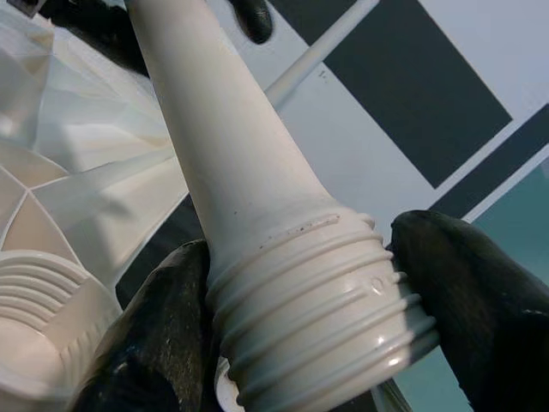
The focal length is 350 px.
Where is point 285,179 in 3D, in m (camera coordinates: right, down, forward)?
(0.002, -0.005, 0.084)

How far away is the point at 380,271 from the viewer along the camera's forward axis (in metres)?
0.07

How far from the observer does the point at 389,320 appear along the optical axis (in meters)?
0.07

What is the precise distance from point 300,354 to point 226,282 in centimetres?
2.1

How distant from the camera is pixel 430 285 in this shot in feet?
0.23

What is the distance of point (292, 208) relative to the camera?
0.250 ft

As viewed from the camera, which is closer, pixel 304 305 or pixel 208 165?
pixel 304 305

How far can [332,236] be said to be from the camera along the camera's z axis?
0.07 metres

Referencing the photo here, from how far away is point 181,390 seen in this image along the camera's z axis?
63 mm

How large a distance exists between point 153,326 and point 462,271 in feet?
0.19

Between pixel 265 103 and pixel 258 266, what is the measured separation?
0.191 feet

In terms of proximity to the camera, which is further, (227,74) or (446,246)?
(227,74)

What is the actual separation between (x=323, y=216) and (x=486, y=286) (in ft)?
0.10

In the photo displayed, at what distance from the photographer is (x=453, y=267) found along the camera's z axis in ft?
0.22

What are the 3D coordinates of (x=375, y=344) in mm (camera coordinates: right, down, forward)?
(18, 26, 62)

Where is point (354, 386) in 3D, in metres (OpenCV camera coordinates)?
(0.014, 0.032, 0.060)

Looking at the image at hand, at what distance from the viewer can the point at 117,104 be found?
0.38m

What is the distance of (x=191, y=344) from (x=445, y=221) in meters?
0.06

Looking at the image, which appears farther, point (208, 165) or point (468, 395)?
point (208, 165)

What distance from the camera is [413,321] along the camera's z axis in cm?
6.8
